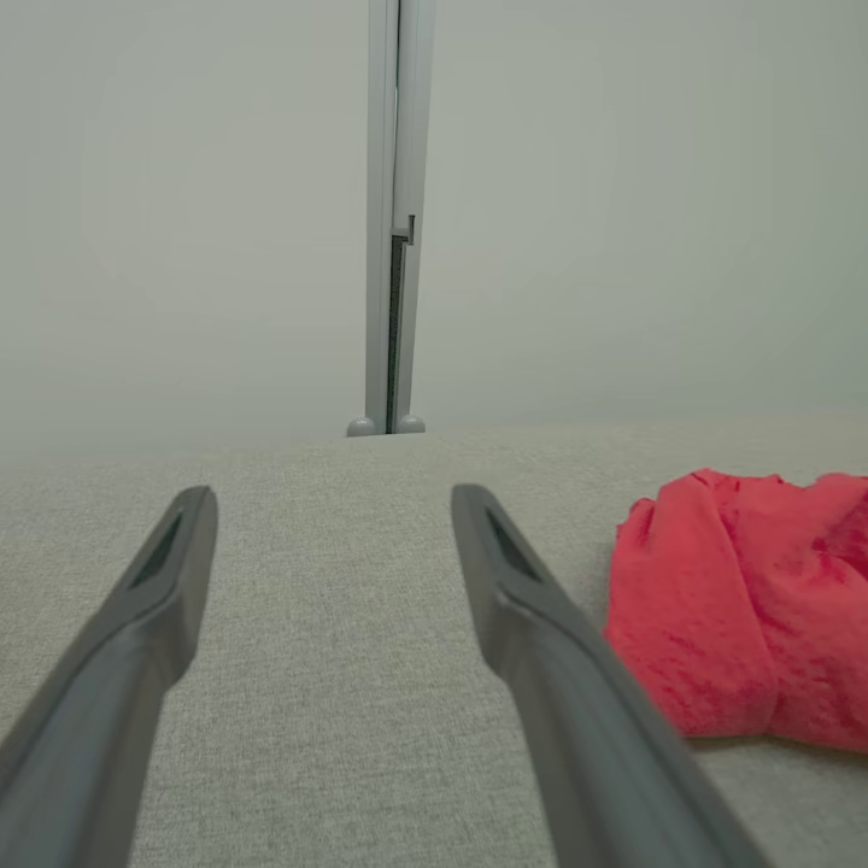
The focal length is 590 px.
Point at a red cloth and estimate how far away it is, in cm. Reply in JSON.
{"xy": [811, 616], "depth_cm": 20.1}
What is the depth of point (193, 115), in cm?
62.7
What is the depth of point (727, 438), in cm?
46.7
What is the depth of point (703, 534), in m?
0.232
